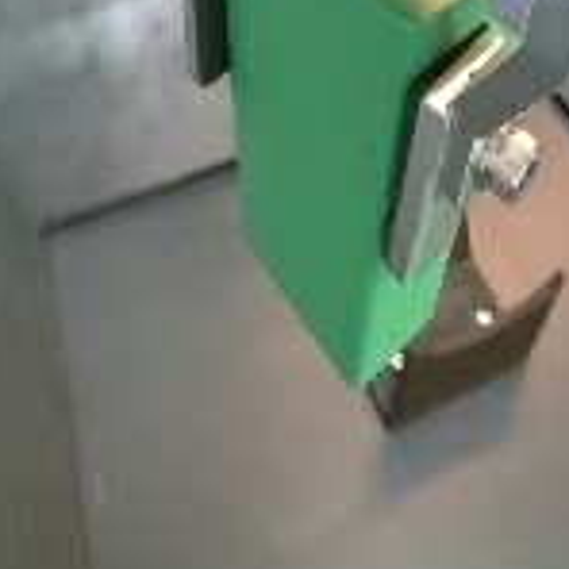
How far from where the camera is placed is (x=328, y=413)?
43.1cm

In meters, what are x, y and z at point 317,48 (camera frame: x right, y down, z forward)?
(0.007, -0.039, 0.133)

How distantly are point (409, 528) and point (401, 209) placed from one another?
0.966 feet

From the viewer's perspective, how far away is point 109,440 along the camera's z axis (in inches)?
16.26

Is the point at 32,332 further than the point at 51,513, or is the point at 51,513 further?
the point at 32,332

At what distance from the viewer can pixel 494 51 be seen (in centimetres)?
11.0

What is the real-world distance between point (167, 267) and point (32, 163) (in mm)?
127

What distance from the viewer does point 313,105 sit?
0.472 feet

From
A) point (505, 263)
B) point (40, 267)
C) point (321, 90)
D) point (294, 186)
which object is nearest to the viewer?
point (321, 90)

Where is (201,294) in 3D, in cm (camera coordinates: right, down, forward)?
(-6.5, 0.5, 47.5)

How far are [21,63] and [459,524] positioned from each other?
0.42 m

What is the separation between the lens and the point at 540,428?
43.1cm

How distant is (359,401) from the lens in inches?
17.16

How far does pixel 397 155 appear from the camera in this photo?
131 millimetres

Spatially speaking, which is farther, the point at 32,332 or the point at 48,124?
the point at 48,124

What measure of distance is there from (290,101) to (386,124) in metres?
0.04

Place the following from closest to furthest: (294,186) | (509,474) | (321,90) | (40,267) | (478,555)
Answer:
(321,90)
(294,186)
(478,555)
(509,474)
(40,267)

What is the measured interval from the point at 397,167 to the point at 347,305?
0.151 ft

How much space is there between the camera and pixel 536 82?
102 mm

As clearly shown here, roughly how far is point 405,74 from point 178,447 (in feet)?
1.09

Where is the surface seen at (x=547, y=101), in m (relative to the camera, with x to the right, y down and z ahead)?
(0.263, -0.137, 0.601)

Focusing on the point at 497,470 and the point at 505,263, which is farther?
the point at 505,263

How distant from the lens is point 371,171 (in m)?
0.14
